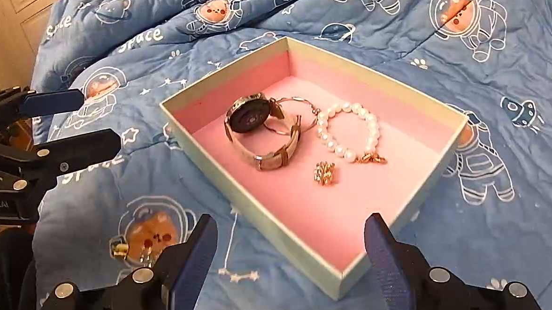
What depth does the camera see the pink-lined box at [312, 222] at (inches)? 7.6
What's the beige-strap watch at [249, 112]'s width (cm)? 6.4
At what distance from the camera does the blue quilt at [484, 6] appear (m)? 0.256
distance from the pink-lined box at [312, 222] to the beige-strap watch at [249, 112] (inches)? 4.1
